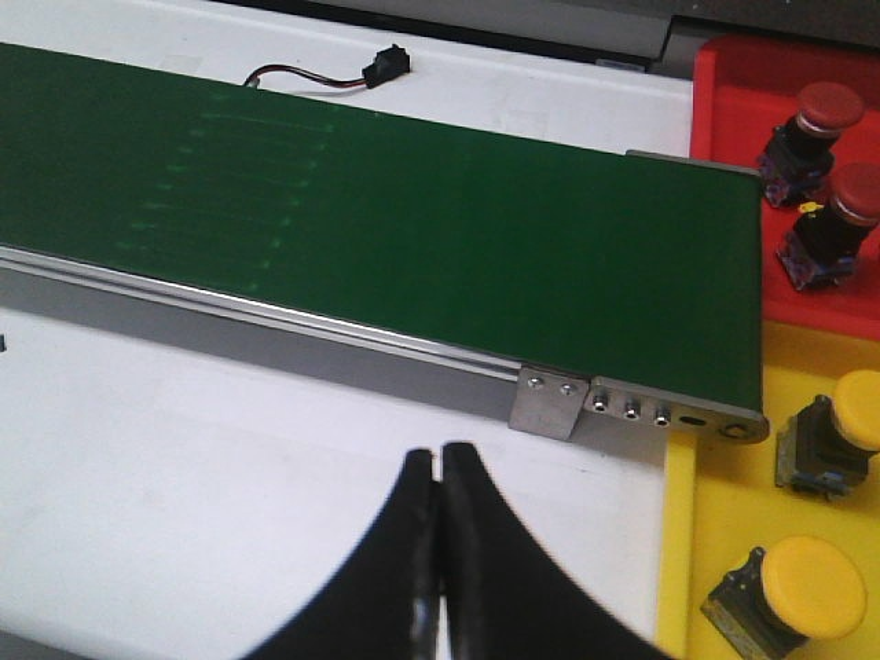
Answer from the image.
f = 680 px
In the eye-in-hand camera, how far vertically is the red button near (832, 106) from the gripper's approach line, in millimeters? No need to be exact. In the gripper's frame, the red button near (832, 106) sits relative to its pointing line, up or down, at 44 mm up.
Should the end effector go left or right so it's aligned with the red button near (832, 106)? Compared with the jaws, the red button near (832, 106) is off to the right.
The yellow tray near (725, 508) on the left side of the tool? No.
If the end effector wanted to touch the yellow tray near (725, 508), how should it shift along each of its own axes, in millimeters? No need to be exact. The hand-frame displacement from the fingertips to the yellow tray near (725, 508) is 144 mm right, 145 mm down and 196 mm forward.
